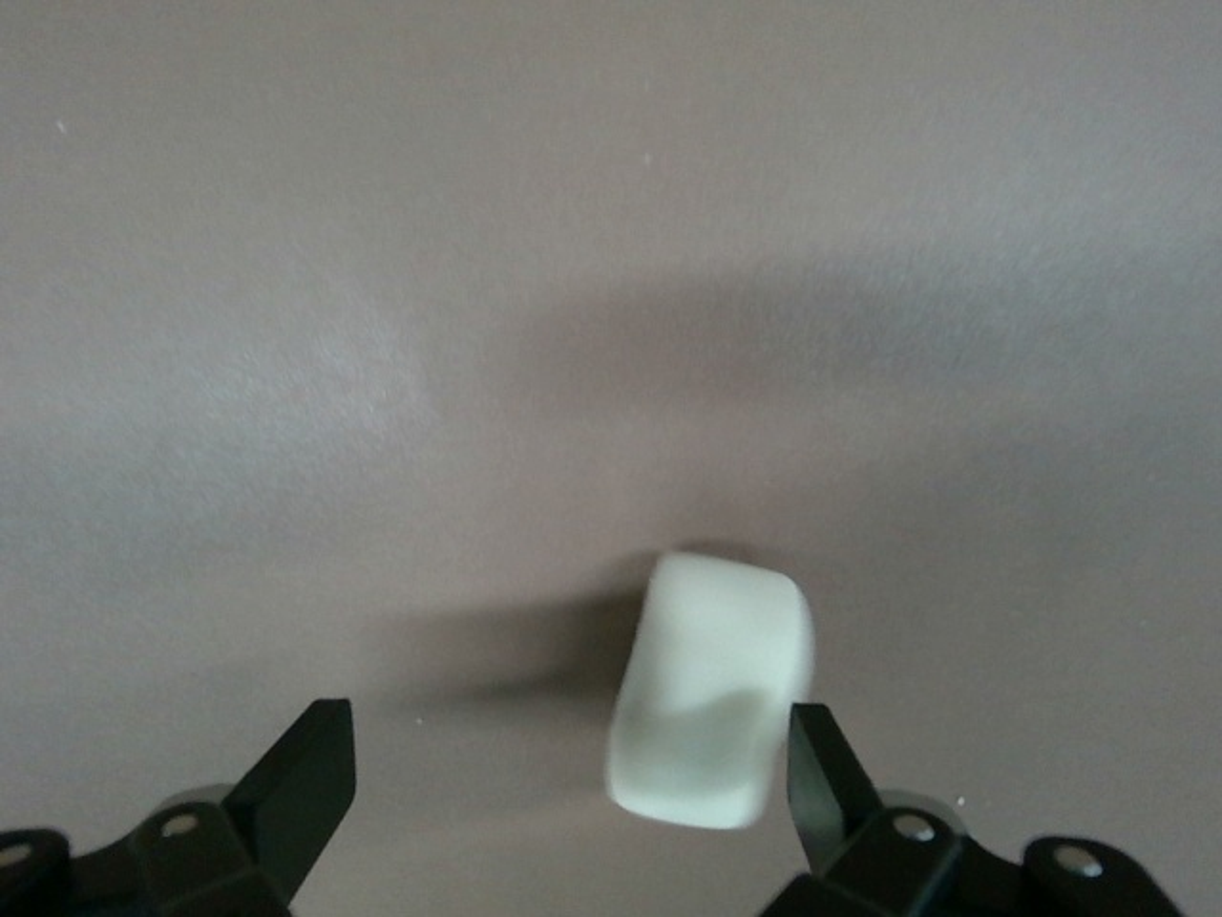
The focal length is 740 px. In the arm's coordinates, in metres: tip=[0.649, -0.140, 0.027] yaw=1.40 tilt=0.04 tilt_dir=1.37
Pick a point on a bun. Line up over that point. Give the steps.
Bun: pixel (705, 690)
Going straight down, the gripper lands at: (573, 692)
Gap right in the image ≈ 0.031 m
Gap up in the image ≈ 0.009 m
Image right, in the arm's axes = (cos(yaw), sin(yaw)) = (cos(1.40), sin(1.40)) = (0.170, 0.985)
Image up, in the arm's axes = (-sin(yaw), cos(yaw)) = (-0.985, 0.170)
Move = gap right × image right + gap up × image up = 0.031 × (0.170, 0.985) + 0.009 × (-0.985, 0.170) = (-0.004, 0.032) m
New position = tip + move = (0.649, -0.140) + (-0.004, 0.032) = (0.645, -0.108) m
Length of the move = √((-0.004)² + 0.032²) = 0.032 m
Lined up before moving (within 0.02 m)? 0.032 ≥ 0.02, so no
